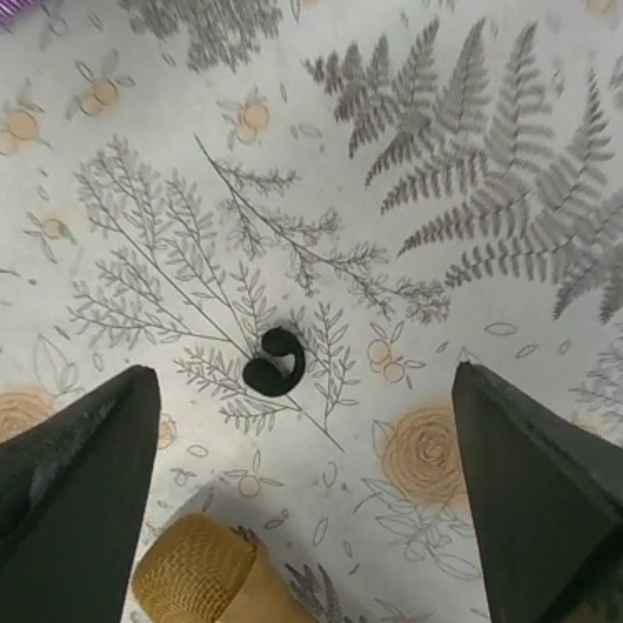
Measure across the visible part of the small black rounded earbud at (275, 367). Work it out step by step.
True size ≈ 2.7 cm
Endpoints: (260, 394), (296, 334)
Size in the image = sqrt((296 - 260)^2 + (394 - 334)^2) = 70 px
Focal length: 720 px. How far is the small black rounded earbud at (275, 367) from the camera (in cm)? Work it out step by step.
Distance from the camera = focal length * true size / size in the image = 720 * 2.7 / 70 = 27.8 cm
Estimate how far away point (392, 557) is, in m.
0.30
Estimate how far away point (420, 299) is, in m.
0.29
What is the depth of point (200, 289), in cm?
29.1
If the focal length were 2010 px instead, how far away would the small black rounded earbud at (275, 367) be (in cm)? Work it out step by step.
Distance from the camera = focal length * true size / size in the image = 2010 * 2.7 / 70 = 77.5 cm
